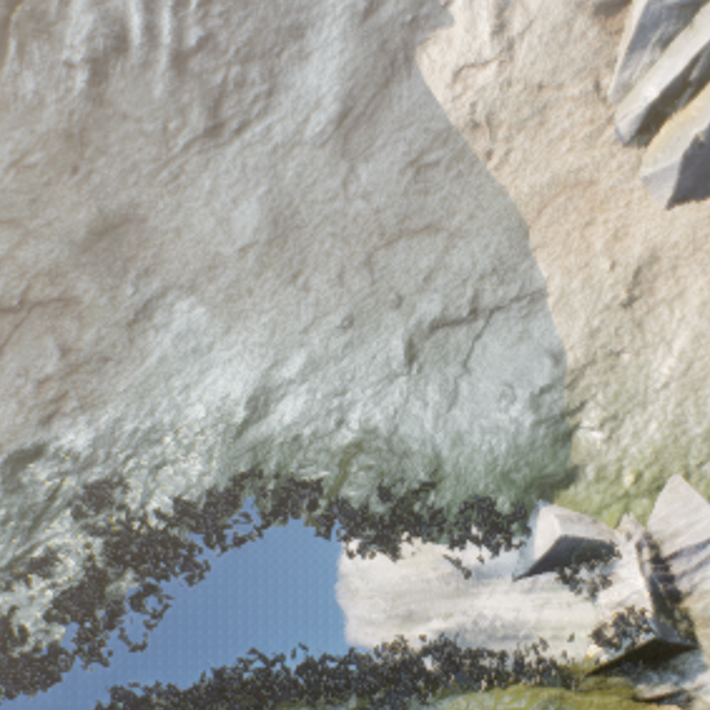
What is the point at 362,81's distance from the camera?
2322cm

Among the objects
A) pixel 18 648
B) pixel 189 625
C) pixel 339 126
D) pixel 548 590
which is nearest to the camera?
pixel 548 590

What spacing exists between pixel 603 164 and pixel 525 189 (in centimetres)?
187

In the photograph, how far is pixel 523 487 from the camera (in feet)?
46.7

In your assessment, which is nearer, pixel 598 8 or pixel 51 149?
pixel 598 8

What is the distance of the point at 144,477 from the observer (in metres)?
18.4

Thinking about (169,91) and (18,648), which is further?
(169,91)

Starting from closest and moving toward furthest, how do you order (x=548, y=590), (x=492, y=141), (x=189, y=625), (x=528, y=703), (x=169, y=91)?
(x=528, y=703), (x=548, y=590), (x=189, y=625), (x=492, y=141), (x=169, y=91)

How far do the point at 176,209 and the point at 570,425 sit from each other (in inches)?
544

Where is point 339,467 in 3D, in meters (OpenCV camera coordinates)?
(-0.22, 2.36, 16.48)

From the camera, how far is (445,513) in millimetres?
14643

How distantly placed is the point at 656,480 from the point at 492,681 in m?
4.37

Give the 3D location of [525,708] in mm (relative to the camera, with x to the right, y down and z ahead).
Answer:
(2419, 4964, 10760)

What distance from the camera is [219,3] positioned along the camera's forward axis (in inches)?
1035

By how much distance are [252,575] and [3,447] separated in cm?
835

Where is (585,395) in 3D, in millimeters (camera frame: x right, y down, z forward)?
(4481, 800, 14961)

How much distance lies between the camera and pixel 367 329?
61.4ft

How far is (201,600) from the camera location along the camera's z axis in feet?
51.1

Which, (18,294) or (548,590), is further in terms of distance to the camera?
(18,294)

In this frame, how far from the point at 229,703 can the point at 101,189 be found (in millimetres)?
16821

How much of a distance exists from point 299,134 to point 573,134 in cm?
801

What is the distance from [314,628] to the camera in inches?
554

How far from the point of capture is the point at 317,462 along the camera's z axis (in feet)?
55.2
